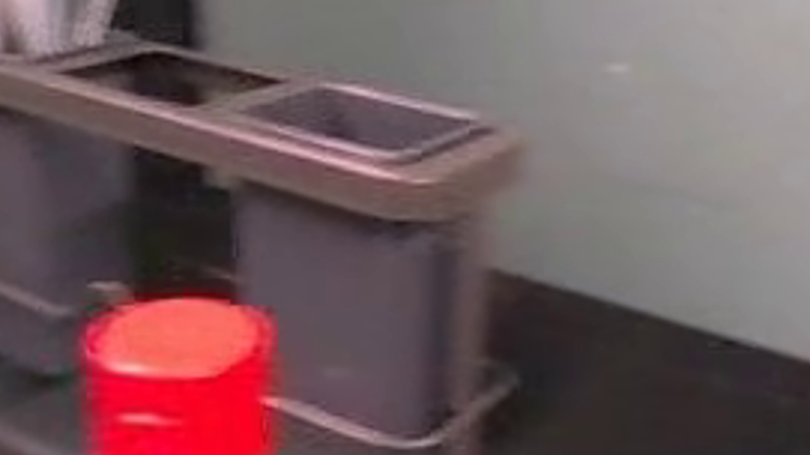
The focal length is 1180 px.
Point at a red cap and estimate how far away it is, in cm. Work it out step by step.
Position in the image: (174, 366)
Edges: (88, 396), (264, 396)
Size in pixels = 264 - 88 = 176 px
Actual size ≈ 2.8 cm
Depth = focal length · actual size / size in pixels = 1180 · 2.8 / 176 = 18.8 cm
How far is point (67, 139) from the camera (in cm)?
40.9
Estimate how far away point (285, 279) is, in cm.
35.0
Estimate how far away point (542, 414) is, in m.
0.514
